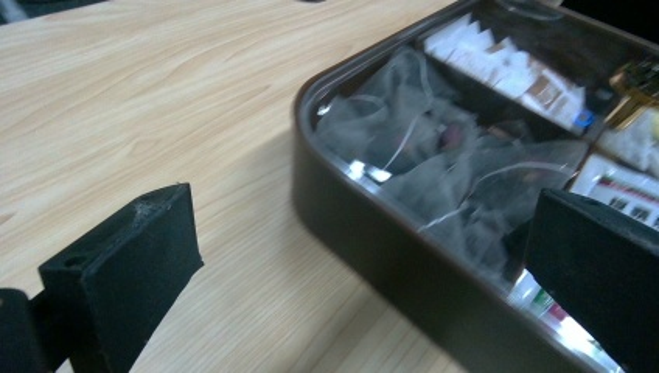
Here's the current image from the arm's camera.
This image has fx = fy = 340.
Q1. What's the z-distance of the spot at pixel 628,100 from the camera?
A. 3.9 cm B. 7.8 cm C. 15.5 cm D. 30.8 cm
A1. C.

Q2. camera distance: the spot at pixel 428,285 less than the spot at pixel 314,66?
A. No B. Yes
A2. B.

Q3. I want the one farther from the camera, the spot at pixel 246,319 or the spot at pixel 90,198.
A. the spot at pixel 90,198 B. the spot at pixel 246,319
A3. A.

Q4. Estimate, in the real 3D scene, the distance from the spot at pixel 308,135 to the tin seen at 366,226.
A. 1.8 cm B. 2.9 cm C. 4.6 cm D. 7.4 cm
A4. C.

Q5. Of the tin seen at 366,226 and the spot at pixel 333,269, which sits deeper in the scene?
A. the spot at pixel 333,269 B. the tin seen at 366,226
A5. A.

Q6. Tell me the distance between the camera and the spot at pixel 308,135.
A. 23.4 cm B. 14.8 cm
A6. B.

